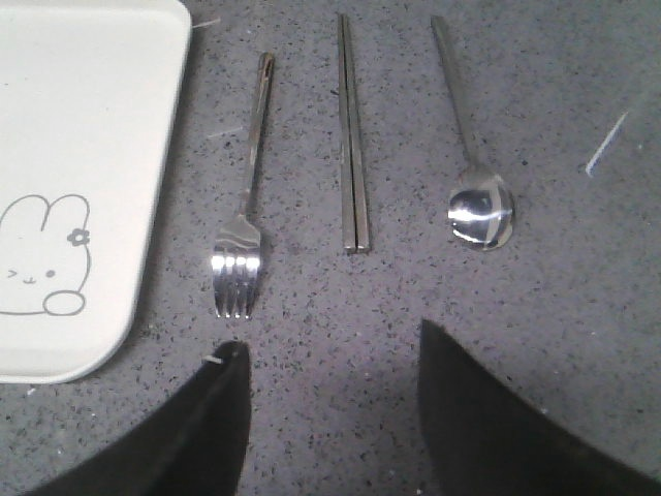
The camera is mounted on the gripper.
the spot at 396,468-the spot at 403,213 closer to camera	the spot at 396,468
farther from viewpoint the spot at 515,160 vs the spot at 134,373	the spot at 515,160
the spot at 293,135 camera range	31.3cm
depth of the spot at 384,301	26.2cm
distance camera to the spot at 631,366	24.8cm
